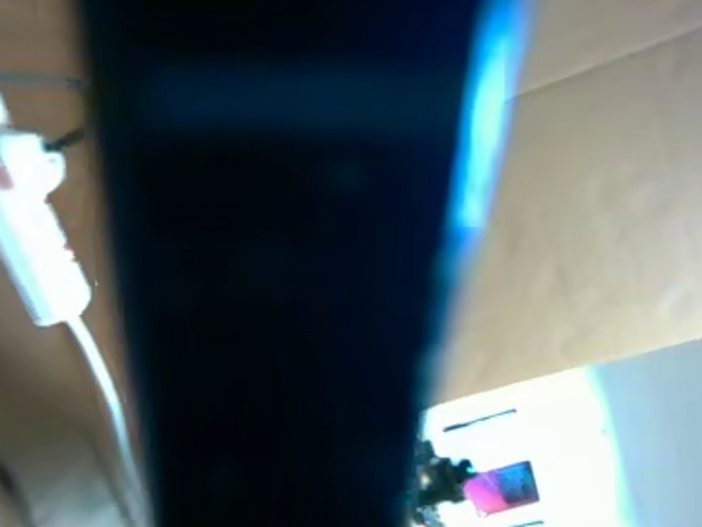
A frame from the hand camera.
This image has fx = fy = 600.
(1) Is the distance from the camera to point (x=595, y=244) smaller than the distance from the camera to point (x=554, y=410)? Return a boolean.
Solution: True
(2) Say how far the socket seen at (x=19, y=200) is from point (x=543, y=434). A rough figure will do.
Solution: 299 cm
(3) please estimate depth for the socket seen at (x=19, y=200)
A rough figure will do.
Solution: 44 cm
